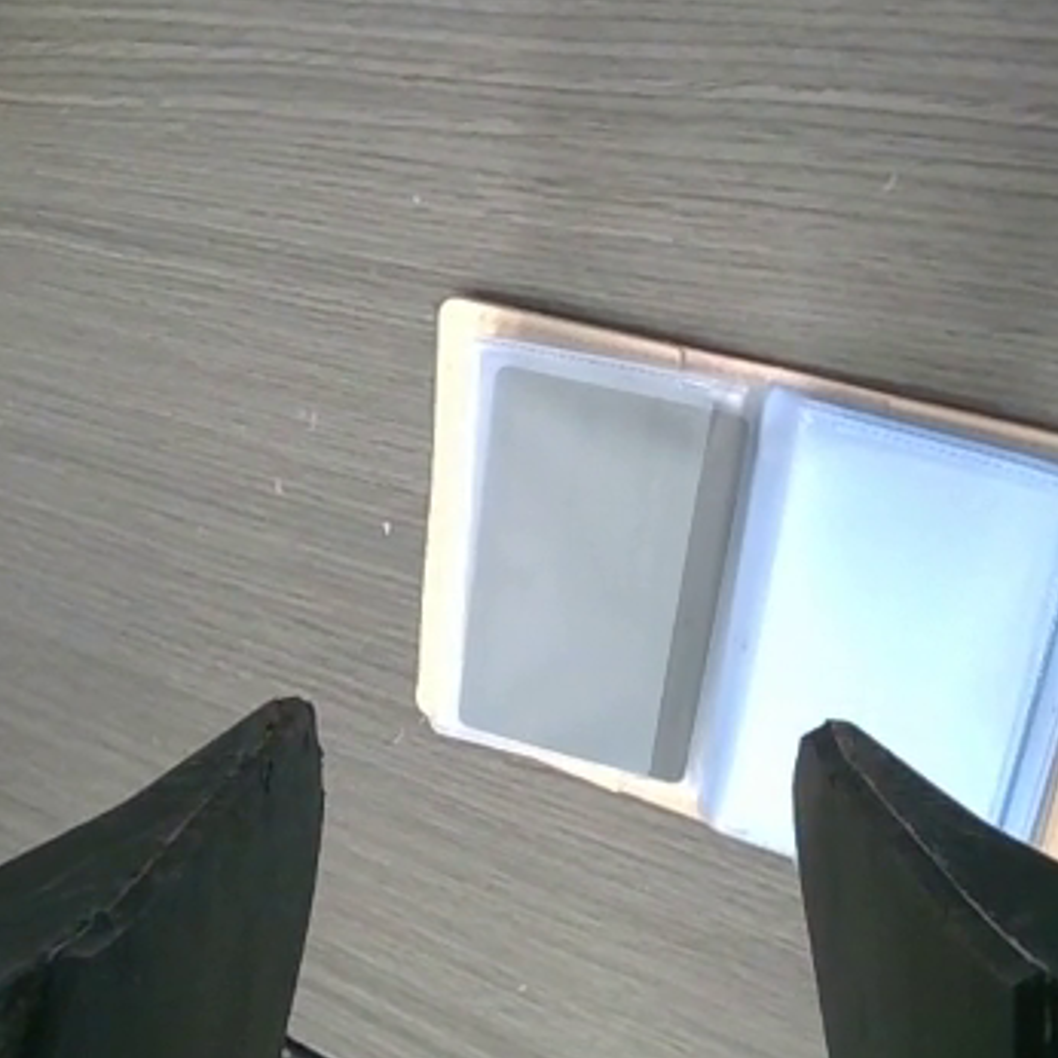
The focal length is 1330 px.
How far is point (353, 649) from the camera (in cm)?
34.1
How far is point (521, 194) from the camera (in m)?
0.279
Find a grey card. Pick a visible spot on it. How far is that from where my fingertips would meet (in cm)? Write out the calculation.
Where the fingertips would meet: at (555, 730), depth: about 14.9 cm
Grey card: at (606, 475), depth: about 27.3 cm
Forward = object depth - fingertip depth = 27.3 - 14.9 = 12.4 cm
Right of the fingertips: about 0.8 cm
Down from the fingertips: about -3.8 cm
Distance = sqrt(forward^2 + right^2 + down^2) = sqrt(12.4^2 + 0.8^2 + (-3.8)^2) = 13.0 cm
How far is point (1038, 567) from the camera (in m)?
0.238
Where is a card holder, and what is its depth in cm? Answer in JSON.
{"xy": [750, 551], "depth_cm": 26.9}
